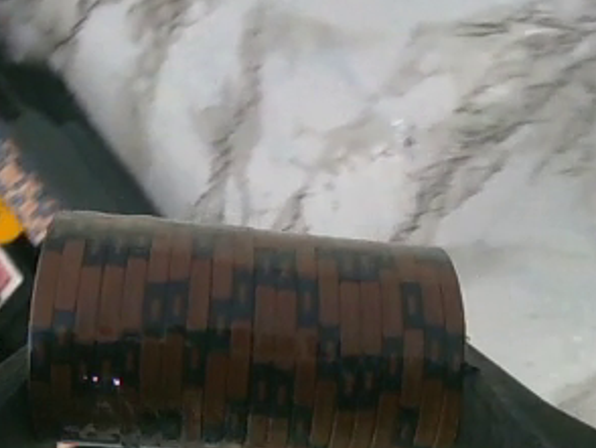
depth at the surface at (47,23): 0.41m.
the surface at (258,21) depth (from camera): 0.34m.
which farther the surface at (414,436) or the surface at (544,163): The surface at (544,163).
closer one (the surface at (175,363), the surface at (394,124)): The surface at (175,363).
distance between the surface at (47,23) and the surface at (258,21): 0.13m.
